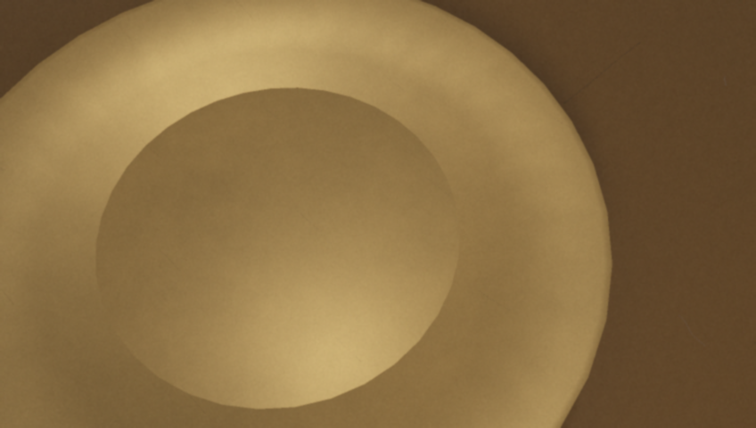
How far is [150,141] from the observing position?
0.874ft

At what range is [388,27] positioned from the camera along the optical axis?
0.943 ft

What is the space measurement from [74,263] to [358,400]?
0.126 metres

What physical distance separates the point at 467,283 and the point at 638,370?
0.073m

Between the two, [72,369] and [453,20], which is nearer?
[72,369]

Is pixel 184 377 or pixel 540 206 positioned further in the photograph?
pixel 540 206

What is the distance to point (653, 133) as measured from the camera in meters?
0.281

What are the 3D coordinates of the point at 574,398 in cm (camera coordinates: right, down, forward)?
(6.6, 6.2, 19.5)

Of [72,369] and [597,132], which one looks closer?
[72,369]

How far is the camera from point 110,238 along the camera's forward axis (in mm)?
241

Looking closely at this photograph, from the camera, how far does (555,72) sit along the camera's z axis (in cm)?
29.9

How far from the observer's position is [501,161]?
25.6 centimetres

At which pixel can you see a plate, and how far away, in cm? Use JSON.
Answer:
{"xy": [294, 226], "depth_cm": 24.7}

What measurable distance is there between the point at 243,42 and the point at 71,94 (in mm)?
82

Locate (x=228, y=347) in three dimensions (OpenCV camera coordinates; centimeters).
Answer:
(-5.6, 5.0, 22.0)

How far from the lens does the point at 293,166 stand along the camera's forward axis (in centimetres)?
26.2

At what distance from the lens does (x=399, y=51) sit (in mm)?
285

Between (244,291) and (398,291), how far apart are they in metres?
0.061
